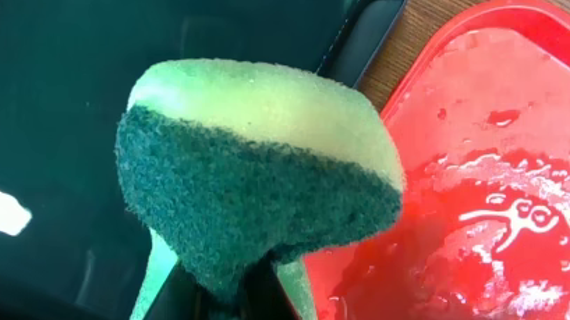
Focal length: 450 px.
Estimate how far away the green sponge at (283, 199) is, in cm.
8.1
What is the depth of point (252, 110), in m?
0.079
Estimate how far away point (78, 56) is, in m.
0.220
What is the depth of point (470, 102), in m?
0.236
